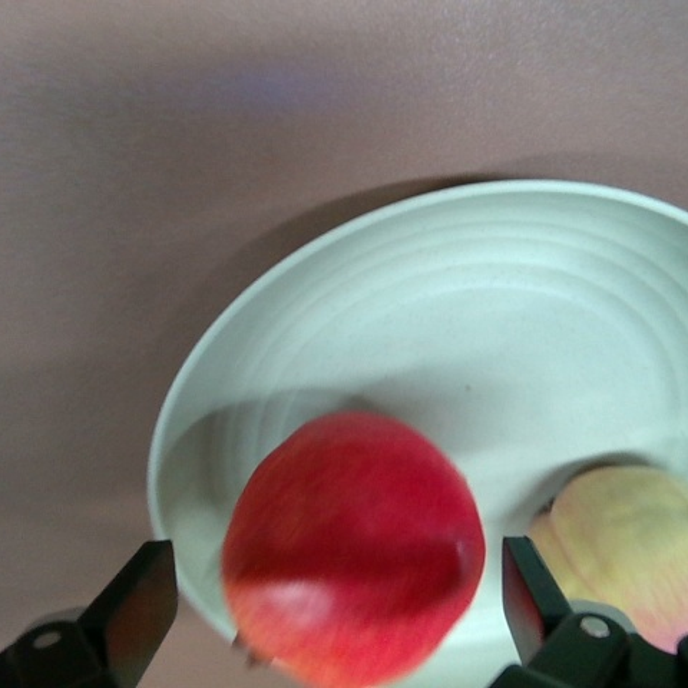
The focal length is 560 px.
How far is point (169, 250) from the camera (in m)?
0.167
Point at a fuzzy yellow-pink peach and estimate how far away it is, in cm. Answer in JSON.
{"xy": [652, 553], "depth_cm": 17.3}
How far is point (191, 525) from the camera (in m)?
0.195
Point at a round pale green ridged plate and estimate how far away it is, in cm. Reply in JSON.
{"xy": [515, 344], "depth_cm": 18.5}
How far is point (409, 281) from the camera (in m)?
0.170
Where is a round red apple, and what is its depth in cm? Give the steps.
Position in the image: (351, 559)
Opposite edges: (268, 659), (434, 446)
Apparent span = √((434 - 268)² + (659 - 446)²) = 270 px
Real span ≈ 7.1 cm
Distance = focal length × real span / apparent span = 560 × 7.1 / 270 = 14.7 cm
